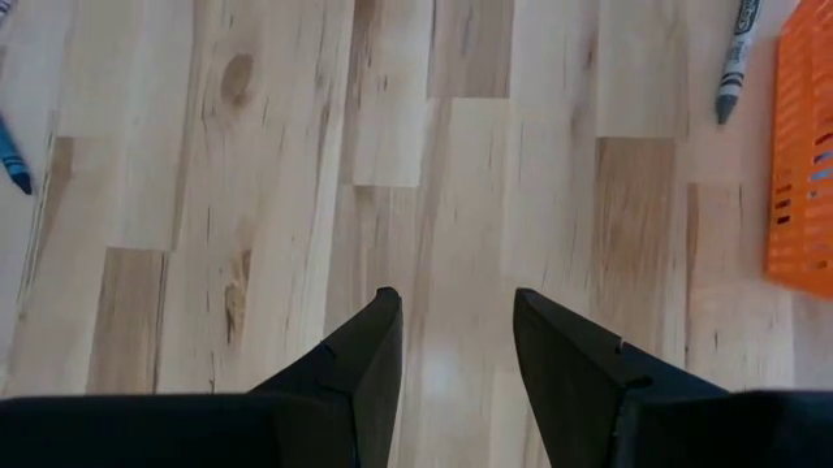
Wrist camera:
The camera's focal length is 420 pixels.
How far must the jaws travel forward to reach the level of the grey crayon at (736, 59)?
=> 0.126 m
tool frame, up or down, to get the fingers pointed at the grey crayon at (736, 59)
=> up
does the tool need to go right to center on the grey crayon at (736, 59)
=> yes
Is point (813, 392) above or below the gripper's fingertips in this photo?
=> below
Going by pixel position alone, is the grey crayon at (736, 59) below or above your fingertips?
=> above
